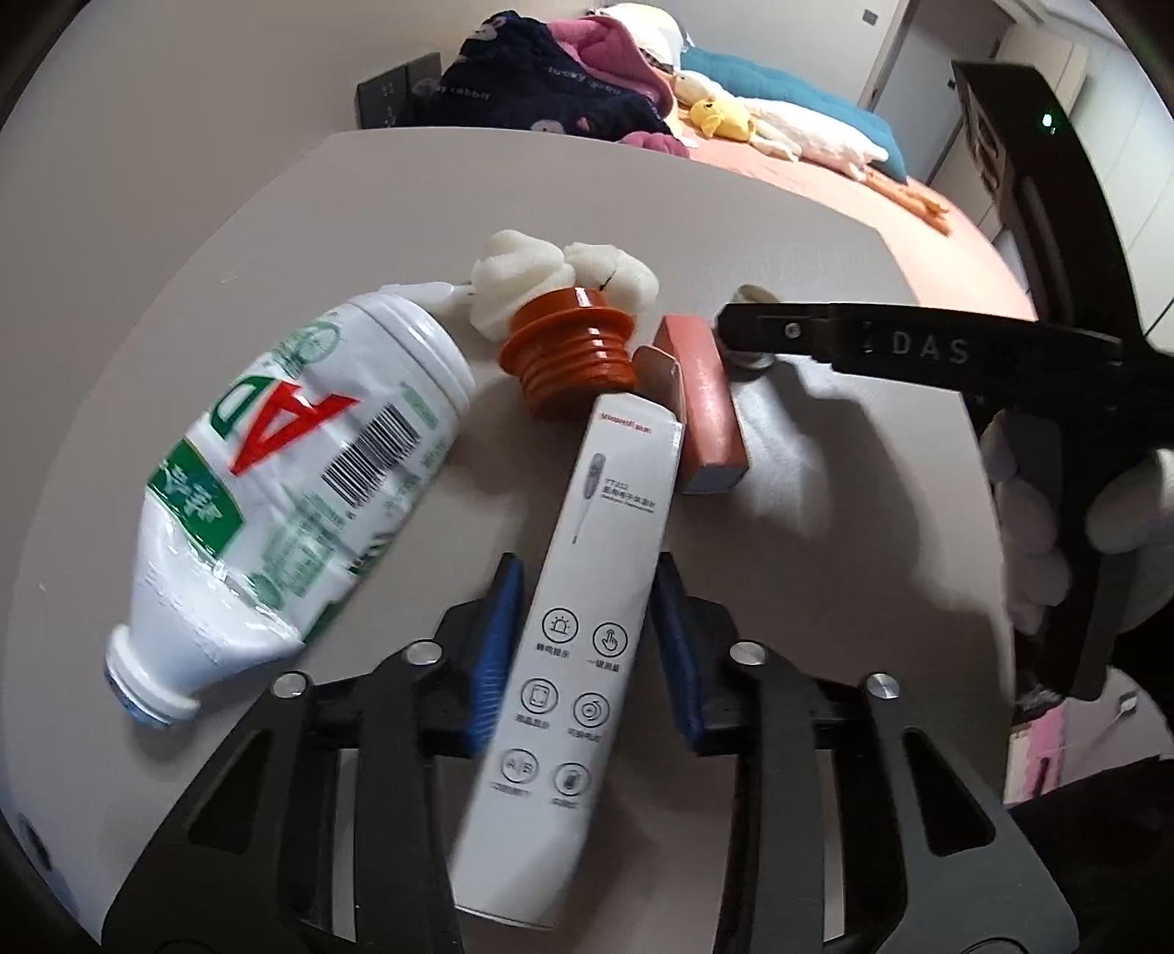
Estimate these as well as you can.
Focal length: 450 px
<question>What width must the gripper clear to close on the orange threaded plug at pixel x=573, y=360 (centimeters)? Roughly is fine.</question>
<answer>Approximately 4 cm</answer>
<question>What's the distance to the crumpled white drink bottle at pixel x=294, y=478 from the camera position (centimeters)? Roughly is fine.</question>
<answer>Approximately 10 cm</answer>
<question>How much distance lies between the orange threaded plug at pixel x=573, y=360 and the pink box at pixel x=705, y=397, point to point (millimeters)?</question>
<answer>Approximately 47 mm</answer>
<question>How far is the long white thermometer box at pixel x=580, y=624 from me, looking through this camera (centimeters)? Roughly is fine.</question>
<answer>Approximately 10 cm</answer>
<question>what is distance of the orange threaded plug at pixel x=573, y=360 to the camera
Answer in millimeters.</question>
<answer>Approximately 124 mm</answer>
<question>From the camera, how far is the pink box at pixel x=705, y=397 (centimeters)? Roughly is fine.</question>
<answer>Approximately 14 cm</answer>
